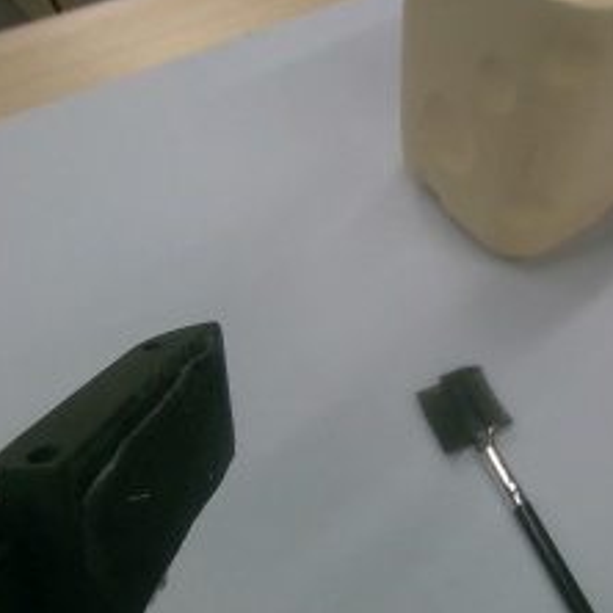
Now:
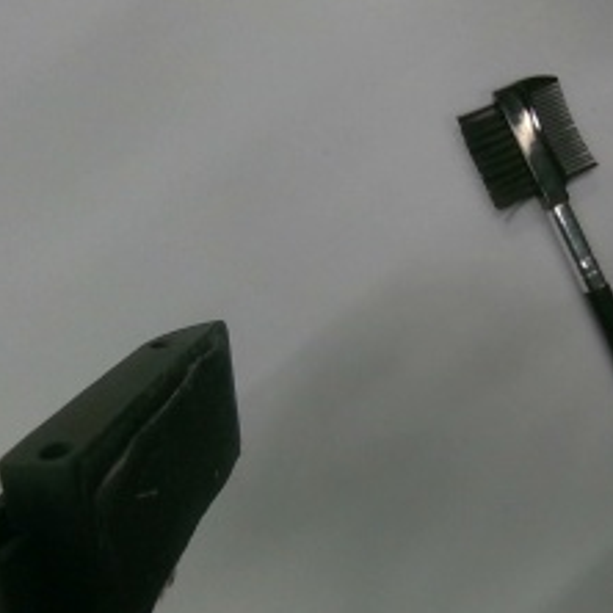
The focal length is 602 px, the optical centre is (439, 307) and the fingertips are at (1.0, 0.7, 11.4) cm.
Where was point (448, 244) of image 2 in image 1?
[410, 479]
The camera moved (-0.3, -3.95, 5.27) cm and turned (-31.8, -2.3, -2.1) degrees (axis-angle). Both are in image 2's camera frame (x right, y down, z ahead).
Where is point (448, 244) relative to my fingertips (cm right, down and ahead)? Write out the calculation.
Match in image 1: (410, 479)
Lens distortion: small
Without the rotation = (410, 479) rotated by (31.8, 2.3, 2.1) degrees = (435, 135)
Shift in y = 135 − 244 = -109 px
Pixels from centre = 135 − 307 = -172 px
Depth = (focal length × move down − pixels from centre × move ahead) / shift = (602 × (-3.95) − (-172) × 5.27) / (-109) = (-2377.9 − (-906.44)) / (-109) = -1471.46 / (-109) = 13.5 cm
Right of the camera = (x − centre x) × depth / focal length = (448 − 439) × 13.5 / 602 = 0.2 cm
Down from the camera = (y − centre y) × depth / focal length = (244 − 307) × 13.5 / 602 = -1.4 cm
From the fingertips = (right, down, depth) − fingertips = (0.2, -1.4, 13.5) − (1.0, 0.7, 11.4) = (-0.8, -2.1, 2.1) cm
If I closed now, would that point be between the fingertips? no
